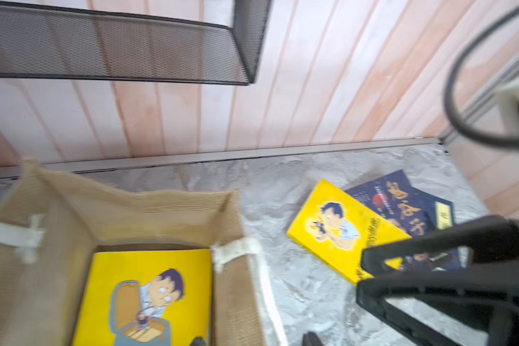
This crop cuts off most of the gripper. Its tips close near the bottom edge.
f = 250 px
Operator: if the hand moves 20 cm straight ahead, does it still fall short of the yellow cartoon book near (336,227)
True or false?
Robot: true
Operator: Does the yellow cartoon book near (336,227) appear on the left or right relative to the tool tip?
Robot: right
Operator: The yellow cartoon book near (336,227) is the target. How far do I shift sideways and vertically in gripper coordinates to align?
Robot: right by 16.2 cm and down by 17.7 cm
